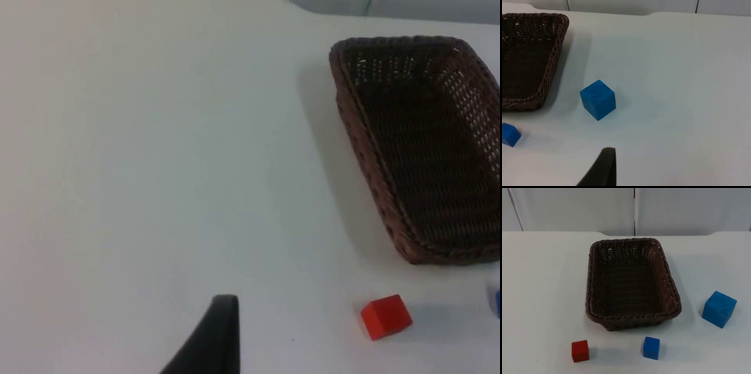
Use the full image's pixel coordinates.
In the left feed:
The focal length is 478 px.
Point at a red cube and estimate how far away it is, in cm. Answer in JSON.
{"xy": [387, 317], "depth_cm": 42.2}
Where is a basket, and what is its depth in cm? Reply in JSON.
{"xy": [363, 148], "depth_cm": 51.9}
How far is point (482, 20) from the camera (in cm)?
77.6
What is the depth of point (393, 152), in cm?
55.4
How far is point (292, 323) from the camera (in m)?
0.436
